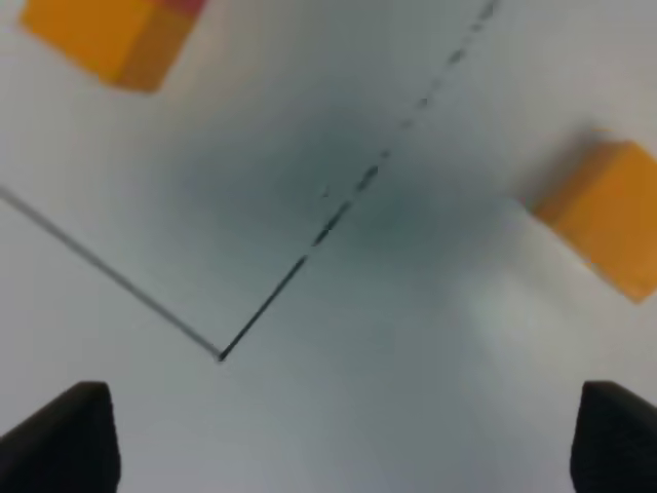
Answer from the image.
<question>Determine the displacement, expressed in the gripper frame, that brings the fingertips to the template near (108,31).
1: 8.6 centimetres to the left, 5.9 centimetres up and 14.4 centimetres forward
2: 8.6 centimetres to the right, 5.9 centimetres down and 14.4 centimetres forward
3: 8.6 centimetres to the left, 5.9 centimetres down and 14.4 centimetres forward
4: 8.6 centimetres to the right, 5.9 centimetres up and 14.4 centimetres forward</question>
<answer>1</answer>
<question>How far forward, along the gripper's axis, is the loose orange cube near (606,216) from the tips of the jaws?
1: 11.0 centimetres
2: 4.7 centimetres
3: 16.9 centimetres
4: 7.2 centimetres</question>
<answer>1</answer>
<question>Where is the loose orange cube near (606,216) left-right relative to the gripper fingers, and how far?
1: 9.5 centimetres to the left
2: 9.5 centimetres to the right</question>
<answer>2</answer>
